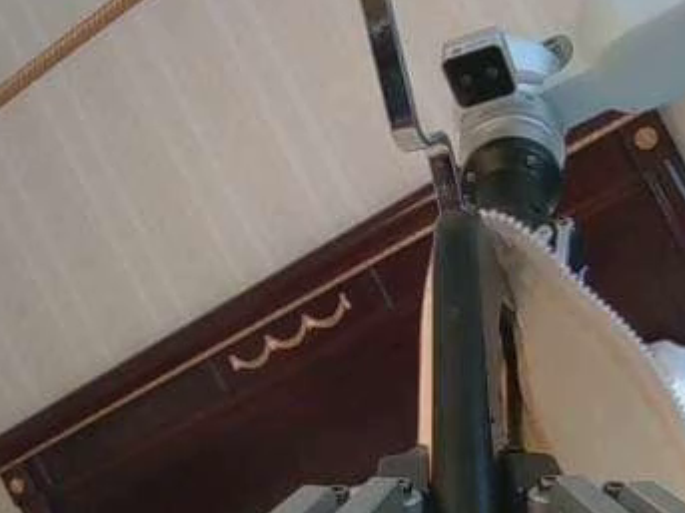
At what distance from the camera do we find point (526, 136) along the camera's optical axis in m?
0.515

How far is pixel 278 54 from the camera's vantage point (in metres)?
1.886

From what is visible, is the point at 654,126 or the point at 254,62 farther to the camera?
the point at 254,62

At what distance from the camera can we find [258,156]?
192.1 centimetres

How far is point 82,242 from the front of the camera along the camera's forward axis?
6.951ft

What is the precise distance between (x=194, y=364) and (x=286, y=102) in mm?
672

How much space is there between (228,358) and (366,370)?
1.155ft

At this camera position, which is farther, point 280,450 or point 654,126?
point 280,450

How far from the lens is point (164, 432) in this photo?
79.32 inches

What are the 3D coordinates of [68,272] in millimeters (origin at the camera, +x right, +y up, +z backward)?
(-713, -44, -2141)

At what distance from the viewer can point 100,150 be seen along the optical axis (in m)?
2.078

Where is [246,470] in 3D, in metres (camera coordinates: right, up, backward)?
(-0.232, -0.525, -1.942)

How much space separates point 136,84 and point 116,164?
0.677 ft

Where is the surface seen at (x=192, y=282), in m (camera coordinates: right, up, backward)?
(-0.369, -0.067, -2.010)

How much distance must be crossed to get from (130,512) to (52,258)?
0.696 m

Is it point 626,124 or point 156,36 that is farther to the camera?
point 156,36

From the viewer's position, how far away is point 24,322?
220.4 cm

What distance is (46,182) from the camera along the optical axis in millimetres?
2143

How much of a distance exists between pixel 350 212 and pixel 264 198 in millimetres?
221

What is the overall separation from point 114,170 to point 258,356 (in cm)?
61.2

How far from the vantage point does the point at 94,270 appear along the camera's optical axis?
2110 millimetres
